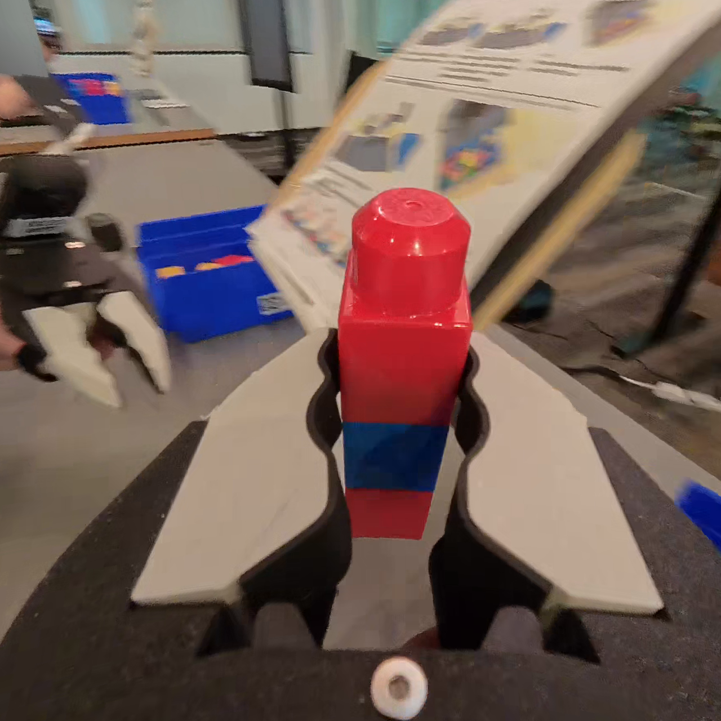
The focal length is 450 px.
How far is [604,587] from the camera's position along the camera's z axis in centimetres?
6.0

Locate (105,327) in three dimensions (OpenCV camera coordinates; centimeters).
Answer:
(-19.8, -2.4, 37.6)

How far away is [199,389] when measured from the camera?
0.552 meters

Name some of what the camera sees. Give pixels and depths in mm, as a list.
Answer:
- blue bin (206,280): 584 mm
- grey tabletop (1,508): 425 mm
- large tilted instruction board (528,69): 308 mm

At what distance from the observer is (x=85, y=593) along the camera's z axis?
0.207 feet

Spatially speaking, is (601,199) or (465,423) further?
(601,199)

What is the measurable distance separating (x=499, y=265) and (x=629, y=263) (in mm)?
2744

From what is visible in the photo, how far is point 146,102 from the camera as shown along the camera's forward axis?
92.55 inches

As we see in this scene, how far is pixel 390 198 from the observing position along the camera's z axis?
100mm

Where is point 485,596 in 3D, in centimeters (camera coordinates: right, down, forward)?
(2.0, 3.8, 7.0)

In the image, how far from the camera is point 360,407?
11.8cm

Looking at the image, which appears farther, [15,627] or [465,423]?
[465,423]

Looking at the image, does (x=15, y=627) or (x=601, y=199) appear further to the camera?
(x=601, y=199)

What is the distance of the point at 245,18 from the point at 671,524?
2225mm

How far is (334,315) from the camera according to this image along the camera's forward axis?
324 millimetres

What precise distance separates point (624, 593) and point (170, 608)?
0.061 m

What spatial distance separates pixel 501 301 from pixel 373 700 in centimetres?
23.0

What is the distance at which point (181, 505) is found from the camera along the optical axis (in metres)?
0.076
